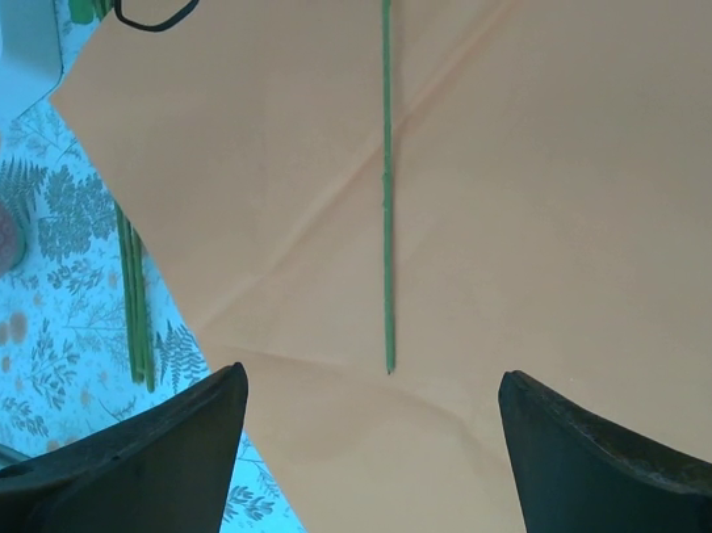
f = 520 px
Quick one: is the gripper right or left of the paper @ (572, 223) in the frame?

left

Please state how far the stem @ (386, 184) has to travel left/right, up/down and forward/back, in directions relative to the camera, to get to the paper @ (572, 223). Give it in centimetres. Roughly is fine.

right 11, then down 4, then back 6

